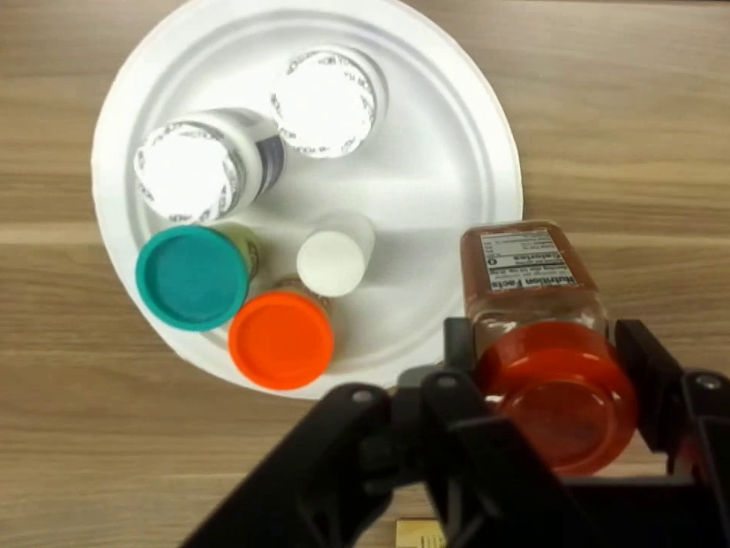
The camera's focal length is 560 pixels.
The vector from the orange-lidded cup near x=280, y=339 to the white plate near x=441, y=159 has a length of 13 cm.
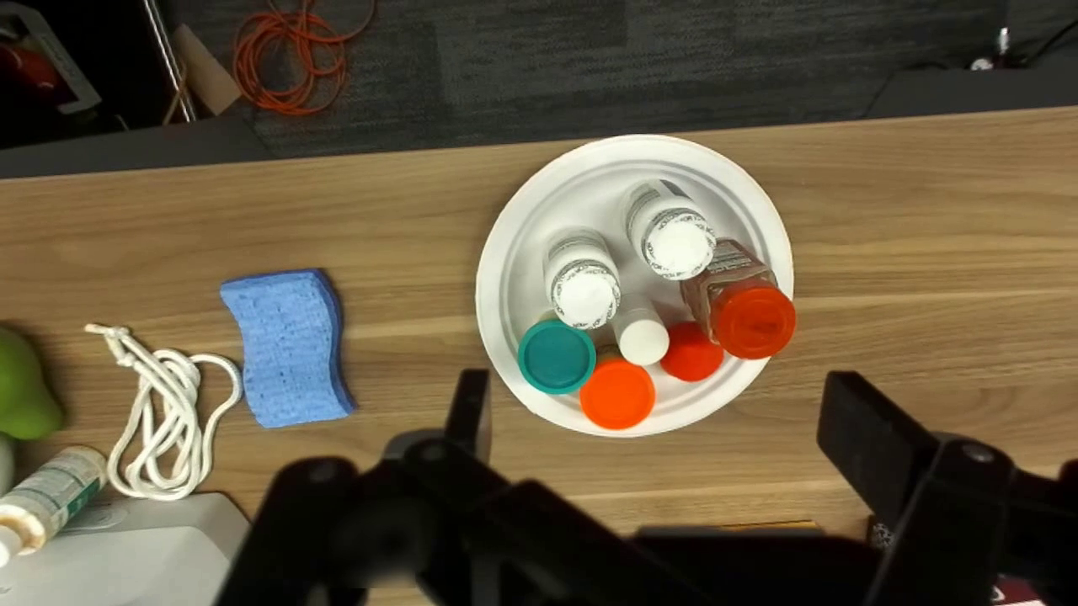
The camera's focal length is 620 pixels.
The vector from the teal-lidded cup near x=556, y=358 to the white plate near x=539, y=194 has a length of 11 cm.
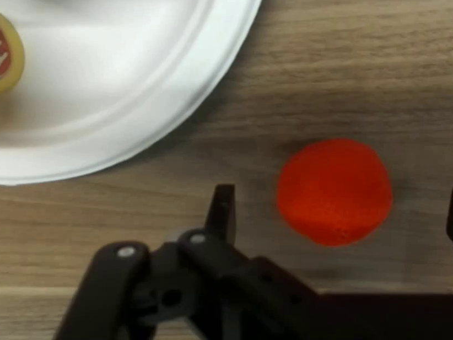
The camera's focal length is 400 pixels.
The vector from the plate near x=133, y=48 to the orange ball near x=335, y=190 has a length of 10 cm.
